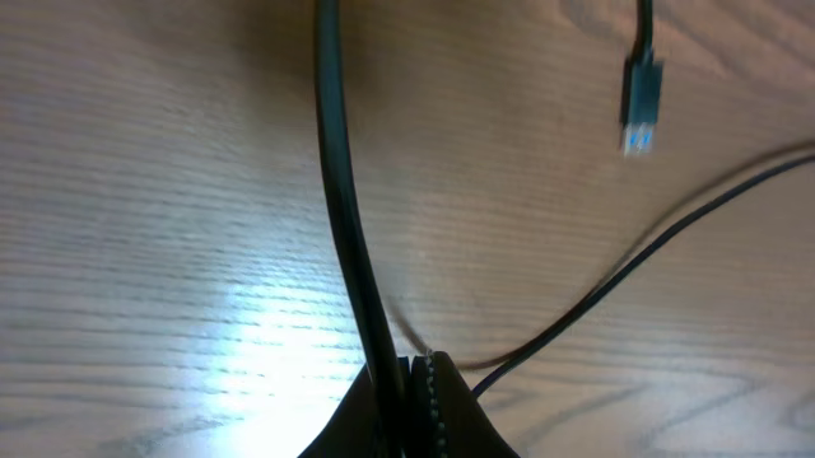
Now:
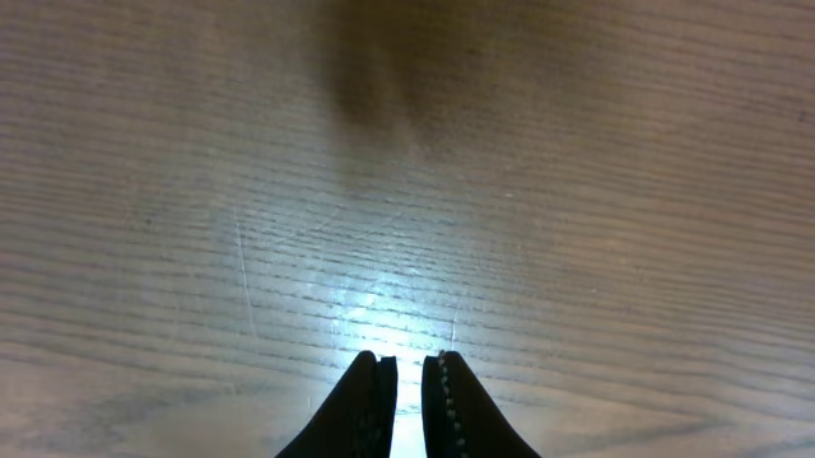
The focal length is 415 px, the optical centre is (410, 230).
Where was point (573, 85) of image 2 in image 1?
[353, 89]
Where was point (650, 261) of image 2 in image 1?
[446, 253]
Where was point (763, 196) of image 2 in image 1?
[537, 191]
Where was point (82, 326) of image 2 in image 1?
out of view
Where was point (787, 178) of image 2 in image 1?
[554, 175]
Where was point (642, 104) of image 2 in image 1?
[421, 108]
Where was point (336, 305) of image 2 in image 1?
[124, 318]
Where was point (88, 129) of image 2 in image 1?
out of view
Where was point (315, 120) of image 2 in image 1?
[71, 118]
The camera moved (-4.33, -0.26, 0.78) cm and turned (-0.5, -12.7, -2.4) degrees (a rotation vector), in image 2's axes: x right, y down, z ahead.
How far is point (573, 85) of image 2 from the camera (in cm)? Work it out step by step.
In image 1: (353, 89)
Lens distortion: small
With the camera's turn undone = (353, 89) rotated by (0.5, 12.7, 2.4) degrees = (451, 85)
Parallax in x = 451 - 573 = -122 px
Pixels from centre = 451 - 410 = 41 px
Depth = (focal length · move right - pixels from centre · move ahead) / parallax = (415 · (-4.33) - 41 · 0.78) / (-122) = (-1796.95 - 31.98) / (-122) = -1828.93 / (-122) = 15.0 cm
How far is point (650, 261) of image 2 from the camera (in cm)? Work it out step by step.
In image 1: (446, 253)
Lens distortion: small
With the camera's turn undone = (446, 253) rotated by (0.5, 12.7, 2.4) degrees = (541, 254)
Parallax in x = 541 - 650 = -109 px
Pixels from centre = 541 - 410 = 131 px
Depth = (focal length · move right - pixels from centre · move ahead) / parallax = (415 · (-4.33) - 131 · 0.78) / (-109) = (-1796.95 - 102.18) / (-109) = -1899.13 / (-109) = 17.4 cm
